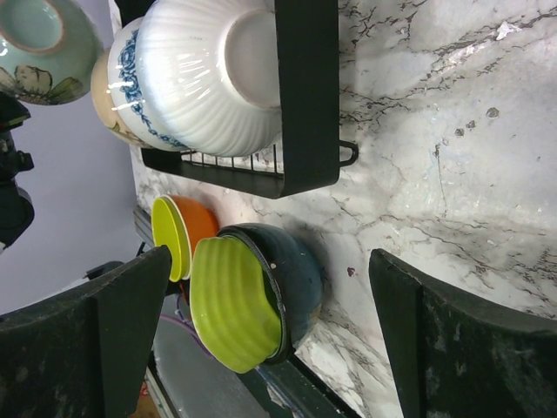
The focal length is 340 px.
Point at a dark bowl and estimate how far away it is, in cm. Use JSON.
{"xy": [291, 267], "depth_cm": 26.1}
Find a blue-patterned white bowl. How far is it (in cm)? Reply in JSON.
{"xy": [132, 108], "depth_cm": 27.5}
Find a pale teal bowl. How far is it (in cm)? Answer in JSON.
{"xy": [50, 47], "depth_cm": 31.0}
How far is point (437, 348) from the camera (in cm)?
8.4
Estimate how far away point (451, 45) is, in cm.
18.1
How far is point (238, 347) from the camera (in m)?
0.245
